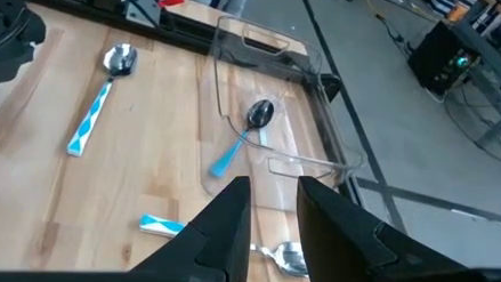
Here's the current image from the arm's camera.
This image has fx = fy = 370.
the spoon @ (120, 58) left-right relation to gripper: Left.
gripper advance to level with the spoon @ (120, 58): 40.3 centimeters.
